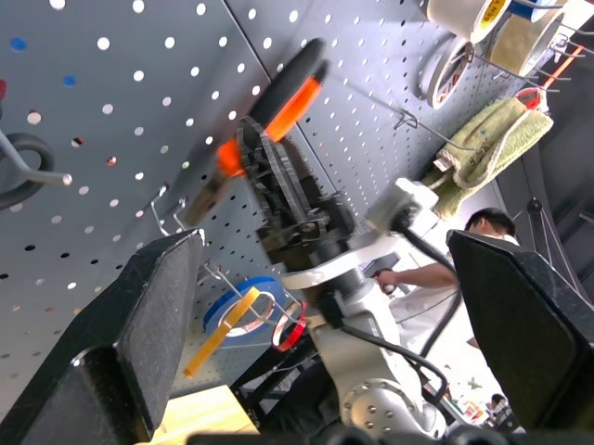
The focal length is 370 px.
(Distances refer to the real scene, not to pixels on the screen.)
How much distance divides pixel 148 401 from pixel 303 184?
0.223 m

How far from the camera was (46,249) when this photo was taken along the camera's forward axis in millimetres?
240

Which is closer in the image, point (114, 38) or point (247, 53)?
point (114, 38)

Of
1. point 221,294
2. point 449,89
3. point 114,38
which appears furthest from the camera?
point 449,89

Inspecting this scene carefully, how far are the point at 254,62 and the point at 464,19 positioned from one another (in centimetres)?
22.6

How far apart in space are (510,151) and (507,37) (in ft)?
0.966

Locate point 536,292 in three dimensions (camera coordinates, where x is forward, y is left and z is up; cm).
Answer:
(7.0, -4.6, -1.3)

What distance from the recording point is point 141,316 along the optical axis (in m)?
0.067

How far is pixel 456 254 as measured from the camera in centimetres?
10.6

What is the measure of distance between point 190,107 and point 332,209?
11.9 cm

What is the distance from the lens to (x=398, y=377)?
0.814 feet

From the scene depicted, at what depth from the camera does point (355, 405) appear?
0.827 feet

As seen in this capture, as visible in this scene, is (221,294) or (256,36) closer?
(256,36)

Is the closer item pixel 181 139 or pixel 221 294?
pixel 181 139

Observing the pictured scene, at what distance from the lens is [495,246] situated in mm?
86

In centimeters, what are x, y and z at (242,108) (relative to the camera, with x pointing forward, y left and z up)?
(28.1, 4.2, 8.8)

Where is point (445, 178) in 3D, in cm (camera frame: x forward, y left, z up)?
(79.6, -32.3, 9.8)

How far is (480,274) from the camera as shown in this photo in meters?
0.092

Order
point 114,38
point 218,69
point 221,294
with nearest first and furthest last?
point 114,38
point 218,69
point 221,294

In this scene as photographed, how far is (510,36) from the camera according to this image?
53.0 cm

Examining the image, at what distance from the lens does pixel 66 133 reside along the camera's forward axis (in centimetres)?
19.7

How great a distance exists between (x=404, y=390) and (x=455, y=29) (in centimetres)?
34.5

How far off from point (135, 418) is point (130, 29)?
188 mm
